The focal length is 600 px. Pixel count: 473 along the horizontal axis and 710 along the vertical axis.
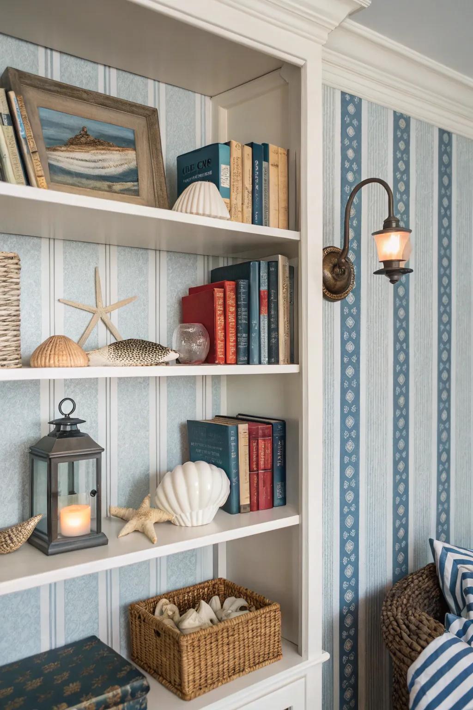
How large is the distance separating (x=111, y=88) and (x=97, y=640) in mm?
1437

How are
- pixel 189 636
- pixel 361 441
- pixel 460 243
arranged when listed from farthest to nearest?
pixel 460 243
pixel 361 441
pixel 189 636

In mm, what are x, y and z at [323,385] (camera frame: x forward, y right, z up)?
(1986, 285, -99)

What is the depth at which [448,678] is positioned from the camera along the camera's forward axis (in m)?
1.53

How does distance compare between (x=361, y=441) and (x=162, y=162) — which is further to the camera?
(x=361, y=441)

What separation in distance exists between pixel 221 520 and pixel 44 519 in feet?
1.49

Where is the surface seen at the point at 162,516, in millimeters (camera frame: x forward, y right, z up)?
(1494, -183, -399)

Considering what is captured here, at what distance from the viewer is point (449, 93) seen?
7.67 ft

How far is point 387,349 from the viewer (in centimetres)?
219

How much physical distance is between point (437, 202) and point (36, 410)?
1738 millimetres

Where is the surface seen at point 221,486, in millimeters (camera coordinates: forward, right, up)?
(1547, -37, -336)

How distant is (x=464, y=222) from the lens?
8.32ft

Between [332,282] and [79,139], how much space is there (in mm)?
887

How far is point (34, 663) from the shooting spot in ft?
4.68

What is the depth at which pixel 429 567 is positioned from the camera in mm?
2086

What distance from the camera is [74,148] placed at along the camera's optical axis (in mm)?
1444

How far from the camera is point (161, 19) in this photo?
4.40 ft

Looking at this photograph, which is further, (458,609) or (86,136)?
(458,609)

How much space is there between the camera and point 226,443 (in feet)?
5.27

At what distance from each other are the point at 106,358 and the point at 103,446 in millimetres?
347

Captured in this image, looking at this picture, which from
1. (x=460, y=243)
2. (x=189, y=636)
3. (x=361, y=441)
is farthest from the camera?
(x=460, y=243)

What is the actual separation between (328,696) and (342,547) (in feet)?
1.57
